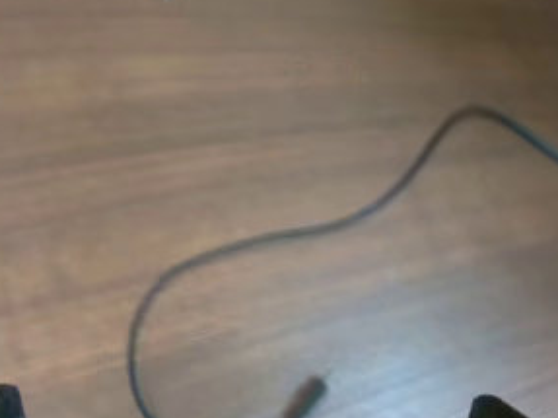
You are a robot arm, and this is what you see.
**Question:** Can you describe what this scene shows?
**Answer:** A blurry view looks onto a brown wood-grain surface with a thin dark cable winding across it. A small dark piece with a paler tip pokes in at the bottom, and black gripper tips show at the lower corners. The rest of the surface is mostly bare, with a soft sheen toward the lower right.

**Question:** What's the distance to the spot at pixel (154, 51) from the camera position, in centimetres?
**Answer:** 54.4 cm

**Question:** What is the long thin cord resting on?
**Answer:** The cord is resting on a brown surface with a wood-grain look.

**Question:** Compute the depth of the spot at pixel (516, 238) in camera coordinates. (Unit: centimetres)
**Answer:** 64.6 cm

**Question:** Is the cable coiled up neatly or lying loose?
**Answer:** It is lying loose in a wavy curve.

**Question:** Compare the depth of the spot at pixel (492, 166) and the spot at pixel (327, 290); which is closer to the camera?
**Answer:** The spot at pixel (327, 290)

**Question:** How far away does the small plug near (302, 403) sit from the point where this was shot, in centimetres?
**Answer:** 46.0 cm

